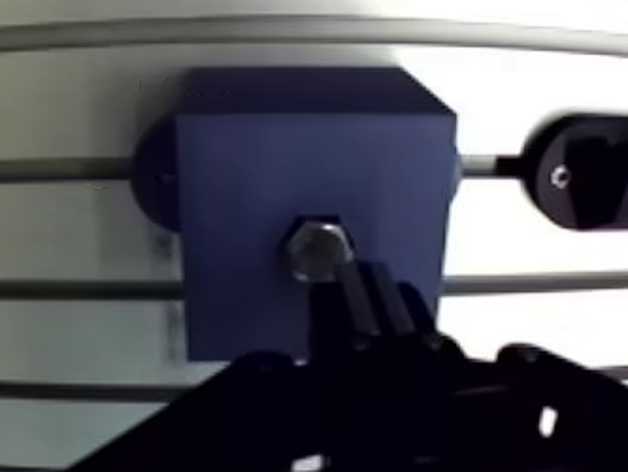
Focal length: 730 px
Prompt: Need to know the nearer one: the slotted table at column 4, row 354 or the blue block at column 268, row 144.
Response: The blue block

Prompt: What's the length of the vector from the blue block at column 268, row 144 to the surface at column 330, row 168? Round it.
Response: 2 cm

Prompt: Say which is nearer to the lens: the surface at column 142, row 320 or the surface at column 253, row 46.
Response: The surface at column 253, row 46

Prompt: please estimate depth for the surface at column 429, row 6
Round it.
Response: 24 cm

Prompt: Let me know the depth of the surface at column 591, row 286. Round it.
Response: 30 cm

Prompt: What's the length of the vector from the slotted table at column 4, row 354 to the surface at column 223, row 70? Round it.
Response: 15 cm

Prompt: Tell me the distance from the viewpoint to the surface at column 223, row 70. Round it.
Response: 24 cm

